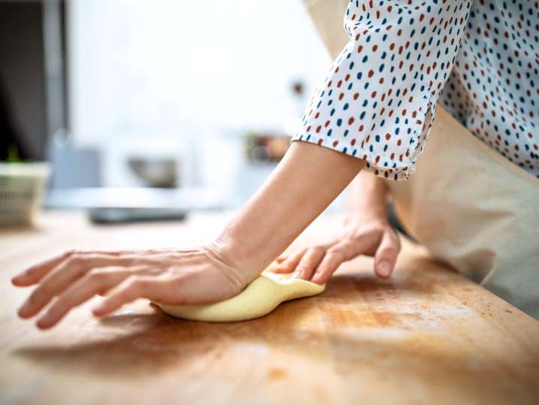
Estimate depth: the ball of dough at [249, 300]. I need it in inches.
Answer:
about 22.0 in
